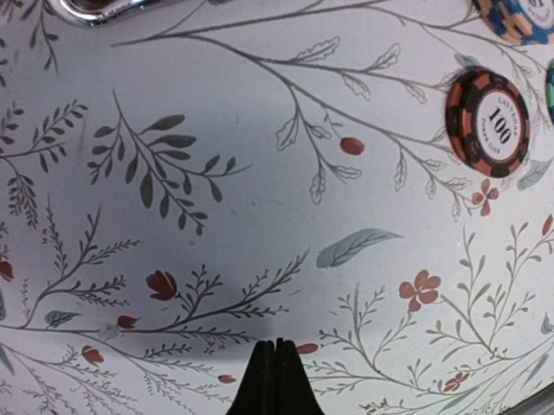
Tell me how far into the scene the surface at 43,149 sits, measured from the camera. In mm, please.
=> 83 millimeters from the camera.
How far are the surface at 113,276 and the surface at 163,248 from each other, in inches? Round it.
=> About 1 inch apart.
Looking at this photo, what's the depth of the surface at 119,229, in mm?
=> About 91 millimeters from the camera.
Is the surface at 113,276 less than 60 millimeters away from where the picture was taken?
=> no
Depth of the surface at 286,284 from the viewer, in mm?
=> Maybe 99 millimeters.
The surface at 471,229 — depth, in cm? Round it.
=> Depth: 10 centimeters.
